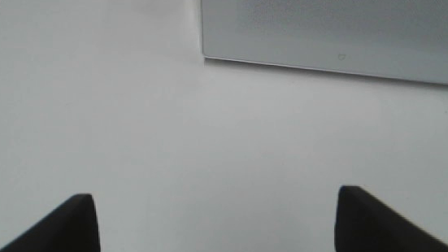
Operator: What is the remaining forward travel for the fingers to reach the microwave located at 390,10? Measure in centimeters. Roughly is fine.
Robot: 33 centimeters
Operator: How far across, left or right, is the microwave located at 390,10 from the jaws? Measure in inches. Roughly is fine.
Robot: 7 inches to the right
